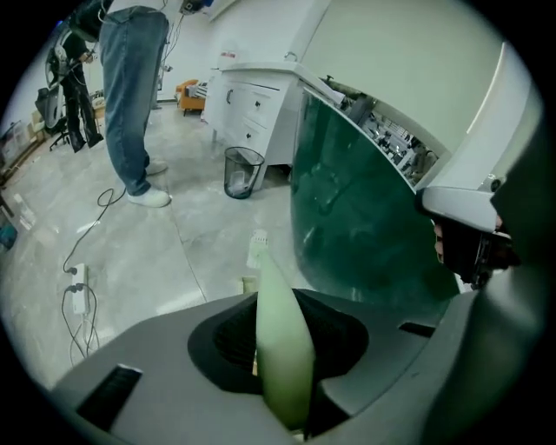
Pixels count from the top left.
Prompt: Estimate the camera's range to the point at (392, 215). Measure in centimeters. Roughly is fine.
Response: 21 cm

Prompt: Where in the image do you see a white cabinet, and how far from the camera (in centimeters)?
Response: (252, 105), 66 cm

